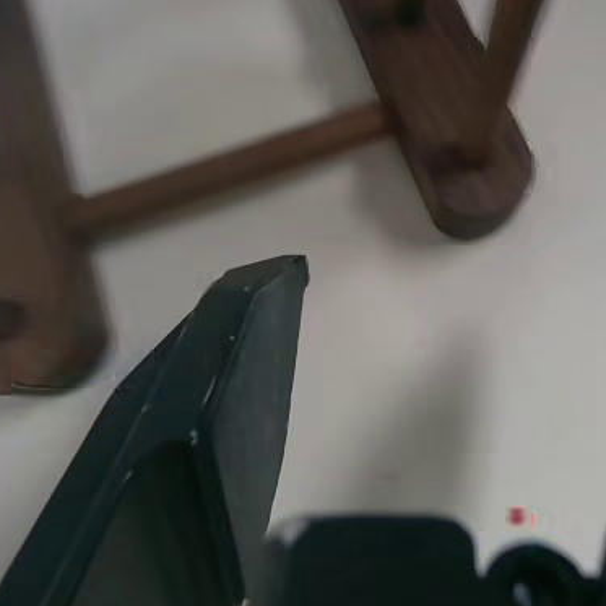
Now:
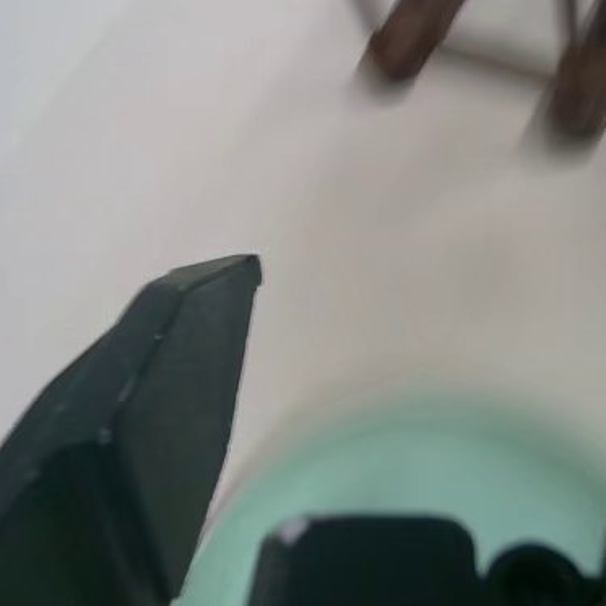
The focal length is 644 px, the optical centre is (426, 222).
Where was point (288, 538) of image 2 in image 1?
on the gripper
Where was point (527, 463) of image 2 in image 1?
out of view
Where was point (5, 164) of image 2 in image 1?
out of view
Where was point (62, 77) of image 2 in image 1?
out of view
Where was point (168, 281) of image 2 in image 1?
on the gripper
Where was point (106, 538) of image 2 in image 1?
on the gripper
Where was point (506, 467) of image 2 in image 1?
out of view
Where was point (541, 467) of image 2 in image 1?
out of view
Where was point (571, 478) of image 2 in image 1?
out of view
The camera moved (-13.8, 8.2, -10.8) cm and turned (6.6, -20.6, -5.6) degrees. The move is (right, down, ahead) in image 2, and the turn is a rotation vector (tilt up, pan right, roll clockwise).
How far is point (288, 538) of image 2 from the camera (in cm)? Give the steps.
In image 1: it moves with the camera, so can't triangulate
Depth by eye ≈ 4.8 cm
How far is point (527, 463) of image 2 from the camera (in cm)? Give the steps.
In image 1: out of view, so can't triangulate
Depth by eye ≈ 21.4 cm
